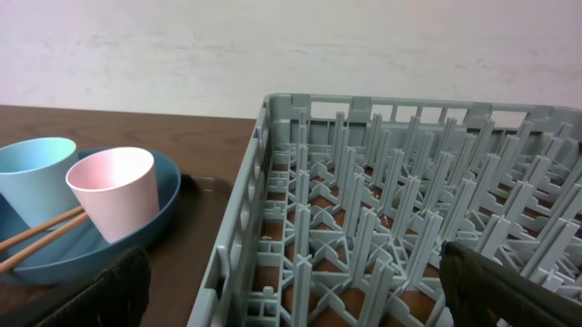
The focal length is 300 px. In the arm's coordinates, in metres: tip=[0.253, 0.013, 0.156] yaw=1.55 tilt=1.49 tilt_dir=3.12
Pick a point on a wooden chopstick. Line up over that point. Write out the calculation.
Wooden chopstick: pixel (45, 239)
Going straight down, the gripper lands: below the image
Offset right in the image ≈ -0.212 m
Offset up in the image ≈ 0.122 m
Image right, in the arm's axes = (cos(yaw), sin(yaw)) = (cos(1.55), sin(1.55)) = (0.021, 1.000)
Image up, in the arm's axes = (-sin(yaw), cos(yaw)) = (-1.000, 0.021)
Move = offset right × image right + offset up × image up = -0.212 × (0.021, 1.000) + 0.122 × (-1.000, 0.021) = (-0.126, -0.209) m
Target = tip + move = (0.253, 0.013) + (-0.126, -0.209) = (0.127, -0.196) m
Length of the move = √((-0.126)² + (-0.209)²) = 0.244 m
Lined up to begin with (within 0.02 m)? 0.244 ≥ 0.02, so no
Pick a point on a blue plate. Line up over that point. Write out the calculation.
Blue plate: pixel (74, 263)
Going straight down, the gripper lands: below the image
Offset right in the image ≈ -0.173 m
Offset up in the image ≈ 0.099 m
Image right, in the arm's axes = (cos(yaw), sin(yaw)) = (cos(1.55), sin(1.55)) = (0.021, 1.000)
Image up, in the arm's axes = (-sin(yaw), cos(yaw)) = (-1.000, 0.021)
Move = offset right × image right + offset up × image up = -0.173 × (0.021, 1.000) + 0.099 × (-1.000, 0.021) = (-0.103, -0.171) m
Target = tip + move = (0.253, 0.013) + (-0.103, -0.171) = (0.150, -0.158) m
Length of the move = √((-0.103)² + (-0.171)²) = 0.200 m
Lined up to begin with (within 0.02 m)? 0.200 ≥ 0.02, so no
